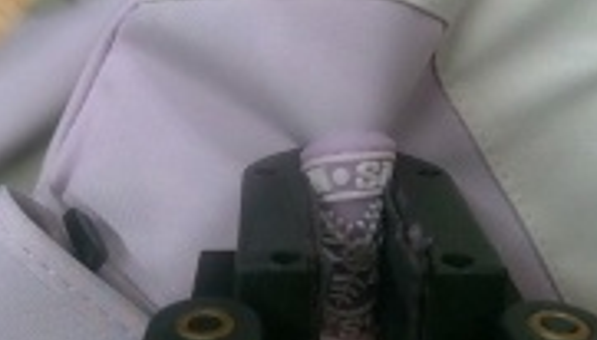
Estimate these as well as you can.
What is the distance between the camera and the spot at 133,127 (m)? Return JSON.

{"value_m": 0.113}

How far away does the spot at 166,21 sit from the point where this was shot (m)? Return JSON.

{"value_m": 0.099}

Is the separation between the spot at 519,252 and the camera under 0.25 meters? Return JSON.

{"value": true}

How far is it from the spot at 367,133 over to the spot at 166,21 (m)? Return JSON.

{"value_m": 0.032}

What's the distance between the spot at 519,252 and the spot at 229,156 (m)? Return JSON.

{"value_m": 0.051}

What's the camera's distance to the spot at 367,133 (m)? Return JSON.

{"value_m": 0.098}

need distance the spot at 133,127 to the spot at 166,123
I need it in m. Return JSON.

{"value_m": 0.006}

